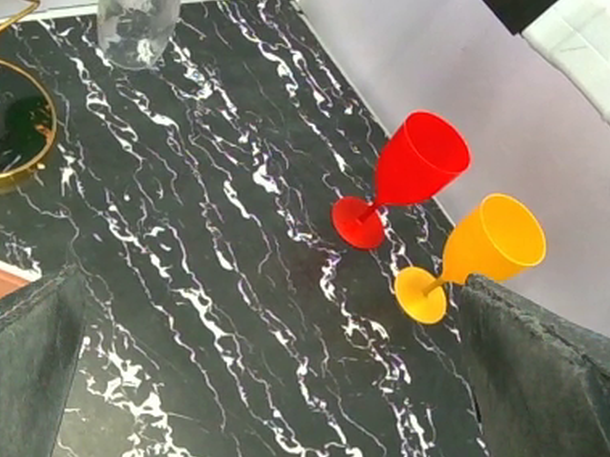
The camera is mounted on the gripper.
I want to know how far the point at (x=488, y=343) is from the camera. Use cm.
~12.9 centimetres
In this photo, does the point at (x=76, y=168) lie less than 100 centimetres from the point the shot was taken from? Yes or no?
Yes
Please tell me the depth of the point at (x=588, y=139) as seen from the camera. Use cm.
~74.7 centimetres
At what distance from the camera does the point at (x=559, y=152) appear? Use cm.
~77.6 centimetres
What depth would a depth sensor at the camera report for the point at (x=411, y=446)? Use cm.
~66.7 centimetres
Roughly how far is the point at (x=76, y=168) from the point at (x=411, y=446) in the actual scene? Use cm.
~45.3 centimetres
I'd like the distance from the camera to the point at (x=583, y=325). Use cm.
~82.1 centimetres
